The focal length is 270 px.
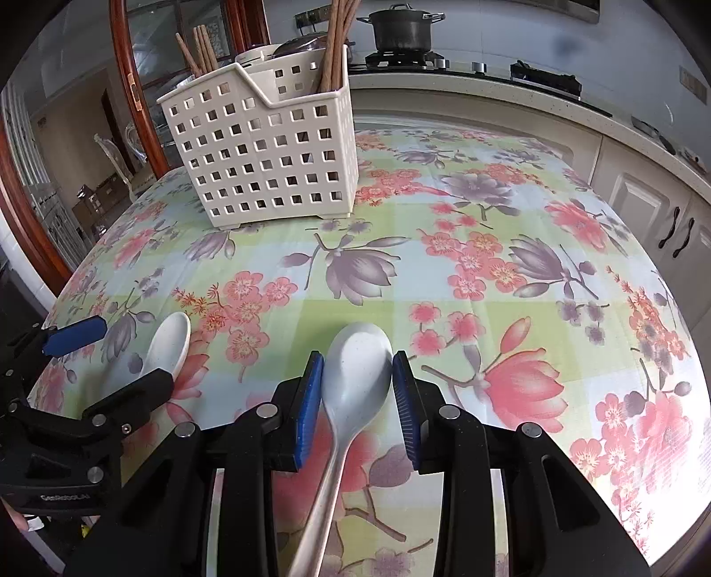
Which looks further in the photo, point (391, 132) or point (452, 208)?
point (391, 132)

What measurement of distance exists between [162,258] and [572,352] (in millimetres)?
358

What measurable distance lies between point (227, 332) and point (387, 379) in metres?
0.11

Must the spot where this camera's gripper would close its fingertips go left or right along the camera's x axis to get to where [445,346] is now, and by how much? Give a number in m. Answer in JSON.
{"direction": "right", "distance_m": 0.046}

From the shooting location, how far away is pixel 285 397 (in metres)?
0.09

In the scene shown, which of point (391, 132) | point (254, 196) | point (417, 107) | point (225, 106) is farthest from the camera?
point (417, 107)

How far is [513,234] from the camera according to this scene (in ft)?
0.65

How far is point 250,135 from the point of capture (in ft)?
0.56

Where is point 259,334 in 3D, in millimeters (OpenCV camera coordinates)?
(-60, 25, 160)

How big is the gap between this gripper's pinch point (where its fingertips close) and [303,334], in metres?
0.04

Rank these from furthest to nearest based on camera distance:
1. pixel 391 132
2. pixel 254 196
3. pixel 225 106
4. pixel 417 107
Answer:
pixel 417 107, pixel 391 132, pixel 254 196, pixel 225 106

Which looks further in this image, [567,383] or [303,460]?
[567,383]

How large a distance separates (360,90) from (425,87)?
0.19 meters

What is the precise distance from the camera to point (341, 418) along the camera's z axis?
0.10 metres

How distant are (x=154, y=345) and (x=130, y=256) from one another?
0.20 m

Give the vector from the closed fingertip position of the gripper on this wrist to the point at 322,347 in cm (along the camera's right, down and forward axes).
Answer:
(-2.0, -0.7, 2.1)

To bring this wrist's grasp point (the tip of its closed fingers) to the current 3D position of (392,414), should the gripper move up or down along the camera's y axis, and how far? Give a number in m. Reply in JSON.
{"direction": "down", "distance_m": 0.021}

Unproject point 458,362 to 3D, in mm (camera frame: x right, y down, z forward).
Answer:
(53, 37, 134)

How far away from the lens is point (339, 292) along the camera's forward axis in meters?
0.18

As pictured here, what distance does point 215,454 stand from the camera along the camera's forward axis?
2.39 inches

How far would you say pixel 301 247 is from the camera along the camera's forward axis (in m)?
0.21

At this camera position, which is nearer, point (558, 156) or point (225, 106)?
point (225, 106)

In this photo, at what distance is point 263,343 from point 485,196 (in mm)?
238

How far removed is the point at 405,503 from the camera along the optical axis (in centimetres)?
9.2

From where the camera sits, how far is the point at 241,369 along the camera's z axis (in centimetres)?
14.5

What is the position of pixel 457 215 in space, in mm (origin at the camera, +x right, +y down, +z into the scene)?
(86, -68, 220)

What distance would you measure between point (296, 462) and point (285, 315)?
0.11m
